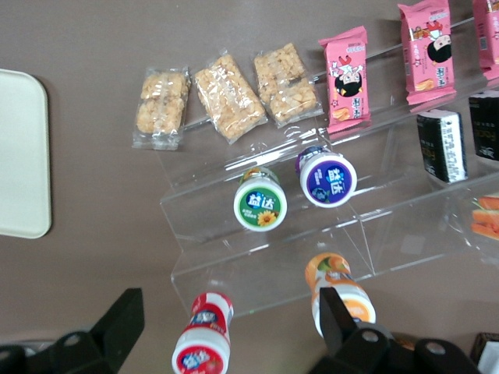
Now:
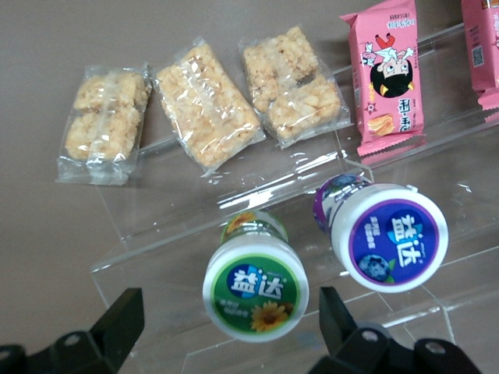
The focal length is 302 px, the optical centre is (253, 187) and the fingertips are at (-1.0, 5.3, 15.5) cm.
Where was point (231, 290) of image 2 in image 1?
[248, 204]
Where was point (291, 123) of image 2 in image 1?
[284, 112]
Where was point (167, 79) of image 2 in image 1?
[202, 79]
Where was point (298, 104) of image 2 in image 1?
[289, 99]
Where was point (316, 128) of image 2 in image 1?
[300, 115]
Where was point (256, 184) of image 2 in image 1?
[261, 150]
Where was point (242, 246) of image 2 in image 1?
[253, 183]
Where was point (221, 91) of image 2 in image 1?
[239, 89]
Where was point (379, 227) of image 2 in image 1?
[321, 174]
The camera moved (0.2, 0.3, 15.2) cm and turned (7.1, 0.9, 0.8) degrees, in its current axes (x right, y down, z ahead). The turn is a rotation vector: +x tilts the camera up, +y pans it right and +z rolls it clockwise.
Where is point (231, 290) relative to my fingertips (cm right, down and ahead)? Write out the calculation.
Match in image 1: (248, 204)
Lens distortion: small
With the camera's turn undone = (248, 204) rotated by (-7.1, -0.9, -0.8) degrees = (244, 242)
Parallax in y = 242 - 290 = -48 px
Pixels from centre = 242 - 187 = 55 px
Depth = (focal length * move down - pixels from centre * move ahead) / parallax = (302 * 0.3 - 55 * 15.2) / (-48) = (90.6 - 836) / (-48) = -745.4 / (-48) = 15.5 cm
Right of the camera = (x - centre x) * depth / focal length = (231 - 253) * 15.5 / 302 = -1.1 cm
Down from the camera = (y - centre y) * depth / focal length = (290 - 187) * 15.5 / 302 = 5.3 cm
Offset = (right, down, depth) - fingertips = (-1.1, 5.3, 15.5) - (-1.0, 5.3, 15.5) = (-0.1, 0.0, 0.0) cm
Would closing now pinch that exact spot? yes
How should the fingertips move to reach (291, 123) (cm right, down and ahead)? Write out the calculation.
Match in image 1: (284, 112)
Lens distortion: small
With the camera's turn undone = (284, 112) rotated by (-7.1, -0.9, -0.8) degrees = (278, 150)
Parallax in y = 150 - 123 = 27 px
Pixels from centre = 150 - 187 = -37 px
Depth = (focal length * move down - pixels from centre * move ahead) / parallax = (302 * 0.3 - (-37) * 15.2) / 27 = (90.6 - (-562.4)) / 27 = 653 / 27 = 24.2 cm
Right of the camera = (x - centre x) * depth / focal length = (291 - 253) * 24.2 / 302 = 3.0 cm
Down from the camera = (y - centre y) * depth / focal length = (123 - 187) * 24.2 / 302 = -5.1 cm
Offset = (right, down, depth) - fingertips = (3.0, -5.1, 24.2) - (-1.0, 5.3, 15.5) = (4.0, -10.4, 8.7) cm
Would closing now pinch that exact spot? no
